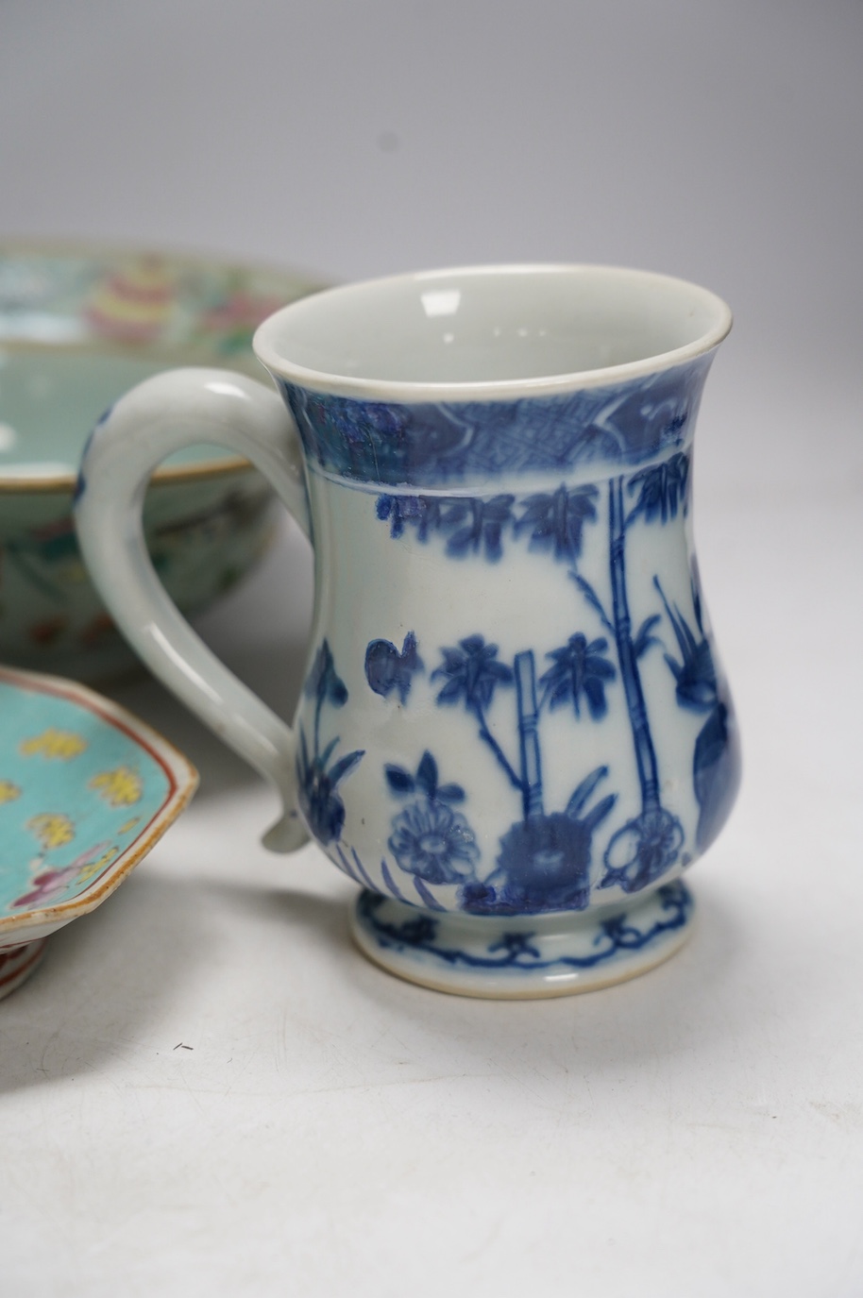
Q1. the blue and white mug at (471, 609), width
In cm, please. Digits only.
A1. 13.2

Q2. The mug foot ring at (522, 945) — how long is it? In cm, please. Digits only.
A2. 6.2

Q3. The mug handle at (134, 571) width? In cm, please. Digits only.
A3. 4.4

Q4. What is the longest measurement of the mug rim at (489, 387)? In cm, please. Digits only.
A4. 8.1

